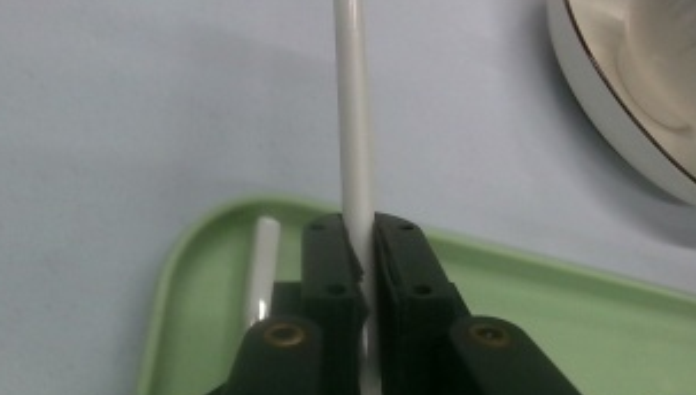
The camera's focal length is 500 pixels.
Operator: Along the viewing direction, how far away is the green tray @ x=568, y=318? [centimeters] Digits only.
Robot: 19.9
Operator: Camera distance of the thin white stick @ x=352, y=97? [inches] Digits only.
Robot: 4.3
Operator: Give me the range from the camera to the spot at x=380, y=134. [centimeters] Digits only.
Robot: 20.1
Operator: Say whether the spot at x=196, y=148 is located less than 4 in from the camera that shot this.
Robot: Nope
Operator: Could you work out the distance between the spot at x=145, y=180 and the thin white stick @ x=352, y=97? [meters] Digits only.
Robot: 0.072
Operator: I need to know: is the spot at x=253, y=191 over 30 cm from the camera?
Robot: Nope
